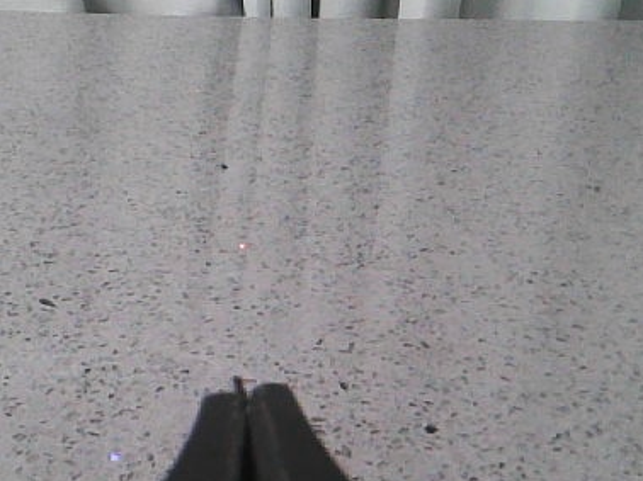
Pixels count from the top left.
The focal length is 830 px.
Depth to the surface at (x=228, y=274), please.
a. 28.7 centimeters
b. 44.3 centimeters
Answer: a.
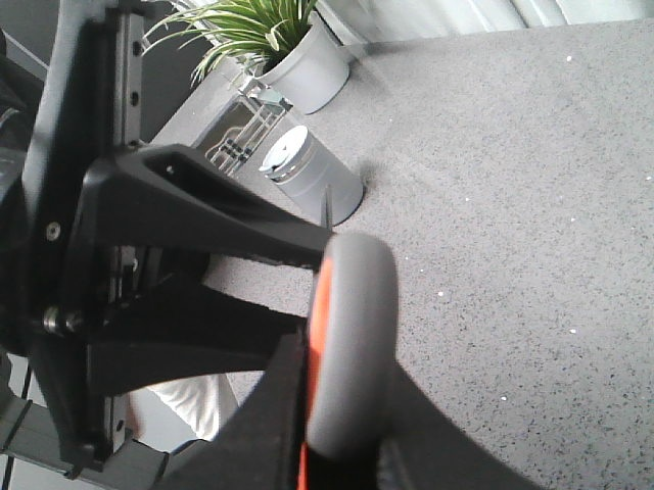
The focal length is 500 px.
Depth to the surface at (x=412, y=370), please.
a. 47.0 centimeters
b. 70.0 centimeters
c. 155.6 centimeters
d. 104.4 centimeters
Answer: a.
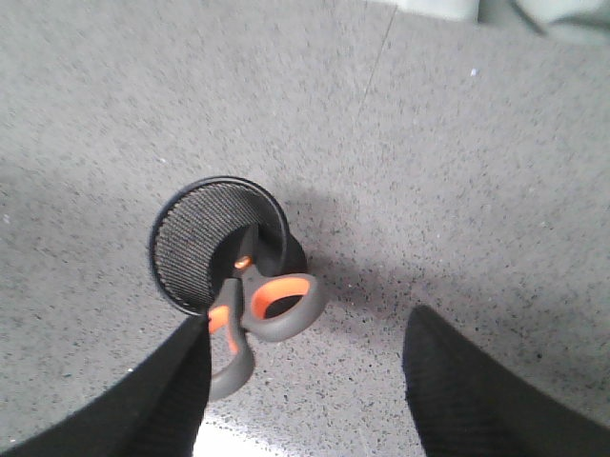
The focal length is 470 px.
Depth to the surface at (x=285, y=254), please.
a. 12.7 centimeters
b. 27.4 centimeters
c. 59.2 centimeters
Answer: b.
